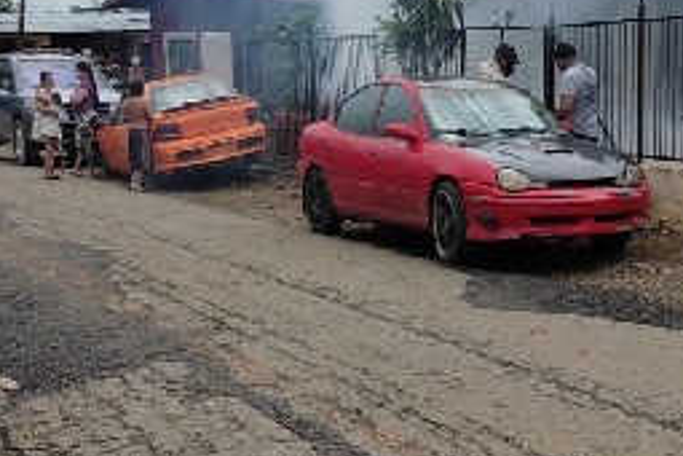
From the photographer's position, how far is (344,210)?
12.8 metres

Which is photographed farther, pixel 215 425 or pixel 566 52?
pixel 566 52

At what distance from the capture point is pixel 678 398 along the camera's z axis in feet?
21.9

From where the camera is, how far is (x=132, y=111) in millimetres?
19247

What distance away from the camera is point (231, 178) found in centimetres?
2000

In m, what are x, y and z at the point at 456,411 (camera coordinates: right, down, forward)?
(0.53, 0.85, 6.54)

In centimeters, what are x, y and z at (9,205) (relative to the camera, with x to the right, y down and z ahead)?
(-376, -26, 1666)

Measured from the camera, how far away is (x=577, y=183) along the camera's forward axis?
10.8m

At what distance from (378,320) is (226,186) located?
10.9 m

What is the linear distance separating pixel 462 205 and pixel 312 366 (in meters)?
3.59

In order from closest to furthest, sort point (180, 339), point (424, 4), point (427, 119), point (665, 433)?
point (665, 433), point (180, 339), point (427, 119), point (424, 4)

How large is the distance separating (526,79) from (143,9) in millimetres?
19032

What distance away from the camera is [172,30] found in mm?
32317

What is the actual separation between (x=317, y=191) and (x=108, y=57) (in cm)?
2732

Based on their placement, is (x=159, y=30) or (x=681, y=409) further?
(x=159, y=30)

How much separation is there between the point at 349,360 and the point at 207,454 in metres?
1.75

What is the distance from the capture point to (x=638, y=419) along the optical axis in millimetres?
6290

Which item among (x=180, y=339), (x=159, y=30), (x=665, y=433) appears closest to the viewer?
(x=665, y=433)

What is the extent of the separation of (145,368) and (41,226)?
22.7 feet

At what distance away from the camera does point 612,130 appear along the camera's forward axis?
14105mm

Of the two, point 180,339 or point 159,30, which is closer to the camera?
point 180,339

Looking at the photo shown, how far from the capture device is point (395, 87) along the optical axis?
12.4 m

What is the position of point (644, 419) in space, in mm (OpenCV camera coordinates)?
(1365, 867, 6288)
